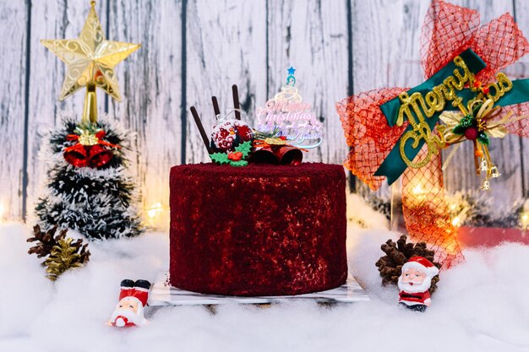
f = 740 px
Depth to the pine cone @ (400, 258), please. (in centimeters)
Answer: 69.8 cm
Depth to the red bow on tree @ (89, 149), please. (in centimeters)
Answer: 81.4 cm
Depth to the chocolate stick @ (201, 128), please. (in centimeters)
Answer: 76.4 cm
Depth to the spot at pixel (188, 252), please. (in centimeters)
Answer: 67.9 cm
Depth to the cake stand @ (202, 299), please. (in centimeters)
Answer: 64.9 cm
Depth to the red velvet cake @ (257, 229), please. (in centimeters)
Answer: 65.3 cm
